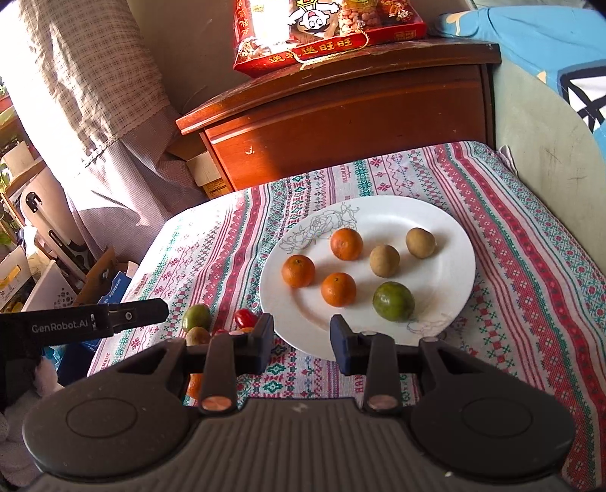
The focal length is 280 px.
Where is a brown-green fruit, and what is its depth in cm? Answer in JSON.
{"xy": [383, 260], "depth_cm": 23.0}
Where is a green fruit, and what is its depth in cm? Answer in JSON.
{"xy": [392, 299], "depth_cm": 19.4}
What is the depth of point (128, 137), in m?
0.494
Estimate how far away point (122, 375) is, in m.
0.059
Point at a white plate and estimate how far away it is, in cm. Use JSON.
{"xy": [440, 281], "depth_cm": 21.4}
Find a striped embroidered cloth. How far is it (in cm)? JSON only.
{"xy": [533, 316], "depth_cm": 16.0}
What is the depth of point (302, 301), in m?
0.253
